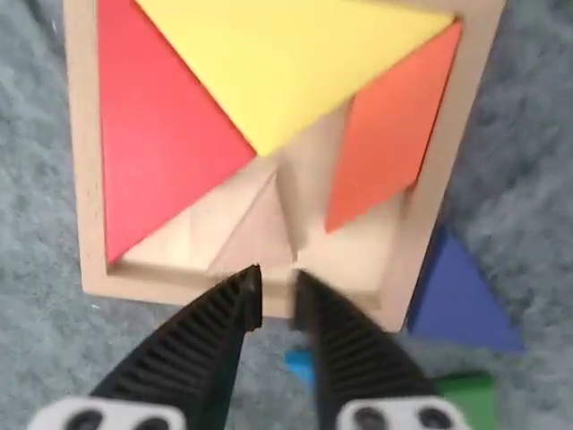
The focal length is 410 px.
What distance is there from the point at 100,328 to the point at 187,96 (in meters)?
0.109

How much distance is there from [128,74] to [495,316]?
153 millimetres

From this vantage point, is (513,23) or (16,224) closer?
(513,23)

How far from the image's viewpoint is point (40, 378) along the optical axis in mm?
186

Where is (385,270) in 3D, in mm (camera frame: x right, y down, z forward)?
(39, 22, 152)

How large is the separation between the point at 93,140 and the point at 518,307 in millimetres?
168

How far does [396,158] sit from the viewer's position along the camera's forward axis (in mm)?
131

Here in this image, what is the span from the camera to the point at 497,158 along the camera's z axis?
138 millimetres

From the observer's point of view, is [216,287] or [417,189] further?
[417,189]

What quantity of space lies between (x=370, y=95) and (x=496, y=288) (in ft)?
0.301

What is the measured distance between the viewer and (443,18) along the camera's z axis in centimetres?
11.5

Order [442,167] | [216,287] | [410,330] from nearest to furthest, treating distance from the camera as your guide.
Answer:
1. [216,287]
2. [442,167]
3. [410,330]

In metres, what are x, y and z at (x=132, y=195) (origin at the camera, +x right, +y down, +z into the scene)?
(-0.050, -0.005, 0.138)

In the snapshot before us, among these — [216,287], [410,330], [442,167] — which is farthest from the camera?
[410,330]

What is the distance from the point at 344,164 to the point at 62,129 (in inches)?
3.76

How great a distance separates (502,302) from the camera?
6.28 inches

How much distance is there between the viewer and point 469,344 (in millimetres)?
160

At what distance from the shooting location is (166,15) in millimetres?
115

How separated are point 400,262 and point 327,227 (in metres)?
0.031

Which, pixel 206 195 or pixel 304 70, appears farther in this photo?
pixel 206 195

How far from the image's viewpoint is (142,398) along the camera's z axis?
0.078 meters

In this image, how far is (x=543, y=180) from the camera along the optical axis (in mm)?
139

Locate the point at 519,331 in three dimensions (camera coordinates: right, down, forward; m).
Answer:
(0.096, 0.049, 0.165)
